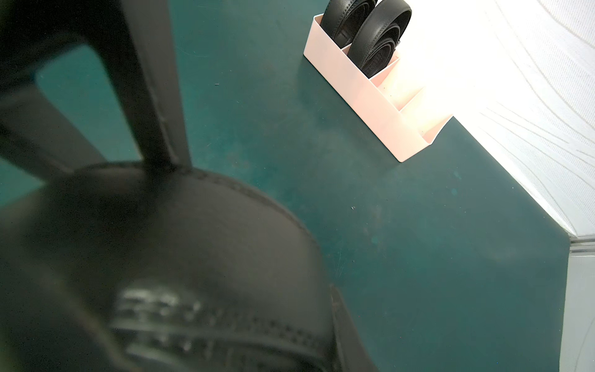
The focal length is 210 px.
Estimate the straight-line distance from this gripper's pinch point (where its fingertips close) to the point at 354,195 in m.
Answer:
0.288

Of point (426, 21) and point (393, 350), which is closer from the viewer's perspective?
point (393, 350)

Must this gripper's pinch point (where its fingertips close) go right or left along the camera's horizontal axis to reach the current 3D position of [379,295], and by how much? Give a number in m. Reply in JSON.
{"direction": "right", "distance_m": 0.120}

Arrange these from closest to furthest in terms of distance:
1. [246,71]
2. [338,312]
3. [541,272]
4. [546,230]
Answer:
[338,312]
[246,71]
[541,272]
[546,230]

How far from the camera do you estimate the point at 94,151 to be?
3.05 inches

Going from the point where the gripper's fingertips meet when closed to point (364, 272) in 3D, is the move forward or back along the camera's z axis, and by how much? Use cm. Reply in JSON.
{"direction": "forward", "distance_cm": 22.8}

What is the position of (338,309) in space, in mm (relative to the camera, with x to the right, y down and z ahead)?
(14, 45, 79)

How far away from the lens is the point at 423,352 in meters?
0.308

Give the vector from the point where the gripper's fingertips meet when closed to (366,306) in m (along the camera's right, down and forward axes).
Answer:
(0.097, 0.119, 0.212)

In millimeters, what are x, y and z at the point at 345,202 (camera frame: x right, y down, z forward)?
(77, 31, 356)

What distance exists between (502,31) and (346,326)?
0.594 m

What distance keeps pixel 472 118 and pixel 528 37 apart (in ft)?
0.527

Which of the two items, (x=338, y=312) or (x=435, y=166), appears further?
(x=435, y=166)

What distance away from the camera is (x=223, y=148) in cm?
32.4

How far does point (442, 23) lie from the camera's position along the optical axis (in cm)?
46.1

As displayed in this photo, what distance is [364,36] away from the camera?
1.157 feet

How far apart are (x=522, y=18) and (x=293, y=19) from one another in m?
0.436

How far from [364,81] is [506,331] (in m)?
0.483

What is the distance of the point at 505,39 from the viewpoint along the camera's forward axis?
1.333ft

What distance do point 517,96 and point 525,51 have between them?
3.09 inches

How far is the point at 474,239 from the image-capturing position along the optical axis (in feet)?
1.357

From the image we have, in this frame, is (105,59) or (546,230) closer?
(105,59)

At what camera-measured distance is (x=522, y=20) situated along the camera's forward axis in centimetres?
37.9

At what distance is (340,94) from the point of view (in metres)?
0.437

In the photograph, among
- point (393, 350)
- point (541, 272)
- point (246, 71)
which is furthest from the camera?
point (541, 272)

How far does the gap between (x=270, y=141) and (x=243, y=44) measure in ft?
0.670

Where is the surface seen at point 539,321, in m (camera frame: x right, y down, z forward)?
(0.448, 0.244, 0.391)
